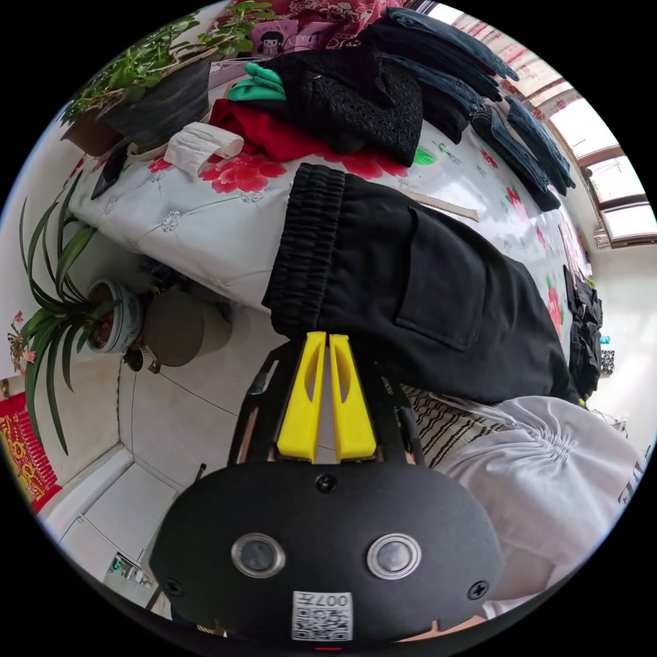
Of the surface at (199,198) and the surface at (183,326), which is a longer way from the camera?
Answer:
the surface at (183,326)
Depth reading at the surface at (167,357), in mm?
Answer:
540 mm
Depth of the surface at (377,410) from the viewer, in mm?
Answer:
75 mm
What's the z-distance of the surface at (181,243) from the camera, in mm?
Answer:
182 mm
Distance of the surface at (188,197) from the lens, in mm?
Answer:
172 mm
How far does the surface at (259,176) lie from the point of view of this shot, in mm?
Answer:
194 mm
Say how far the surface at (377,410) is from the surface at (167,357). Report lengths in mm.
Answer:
766 mm
